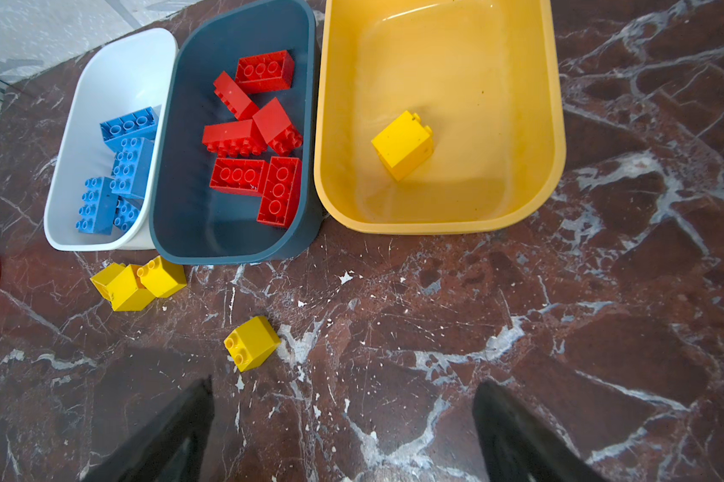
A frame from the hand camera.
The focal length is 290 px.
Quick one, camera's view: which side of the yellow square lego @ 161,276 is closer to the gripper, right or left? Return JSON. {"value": "right"}
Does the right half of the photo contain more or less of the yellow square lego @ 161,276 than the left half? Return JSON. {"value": "less"}
